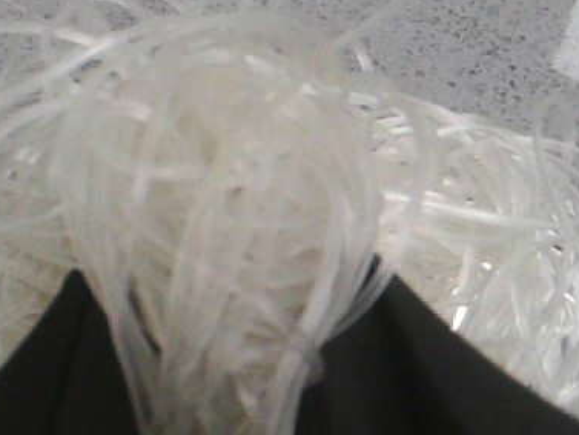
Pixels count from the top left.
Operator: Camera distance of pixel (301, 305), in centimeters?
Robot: 9.8 cm.
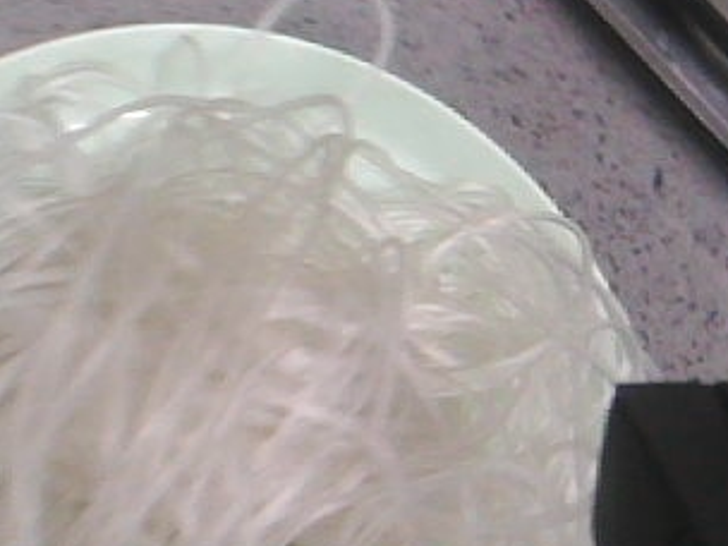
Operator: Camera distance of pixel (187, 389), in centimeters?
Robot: 16.7 cm.
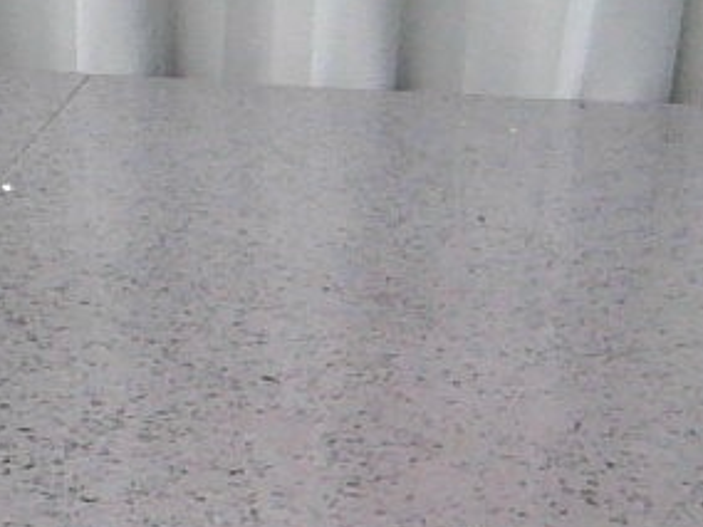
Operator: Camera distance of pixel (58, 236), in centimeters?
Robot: 45.1 cm.
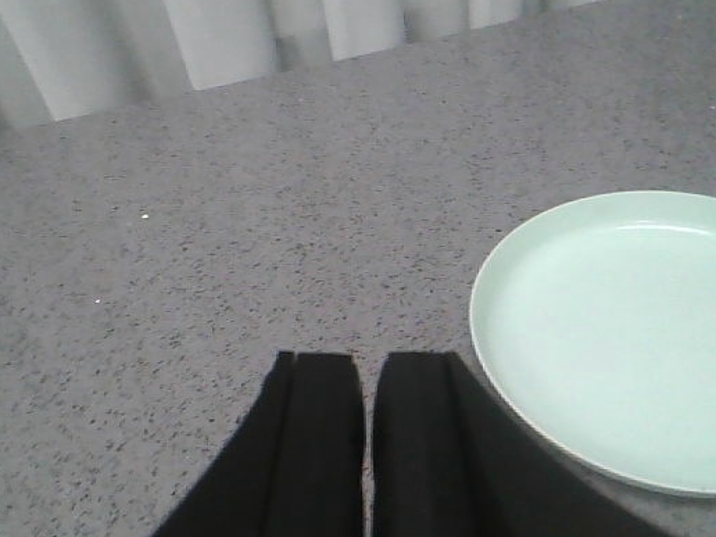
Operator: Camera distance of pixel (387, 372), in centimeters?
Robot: 10.9 cm.
